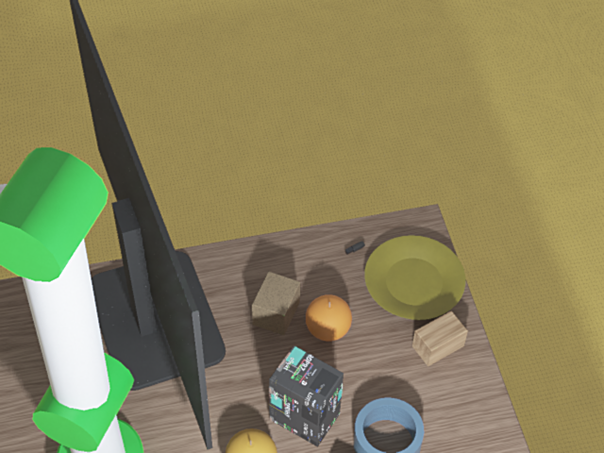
I want to know how far the monitor at [145, 263] is from the camera. A rough figure will do. Answer in a sentence.
Answer: Its depth is about 1.6 metres.
I want to know how far the box at [305, 395] is from the camera. A rough figure will do. Answer in a sentence.
Answer: Its depth is about 1.6 metres.
I want to know how far the block at [439, 338] is from the camera. A rough figure will do. Answer in a sentence.
Answer: Its depth is about 1.7 metres.
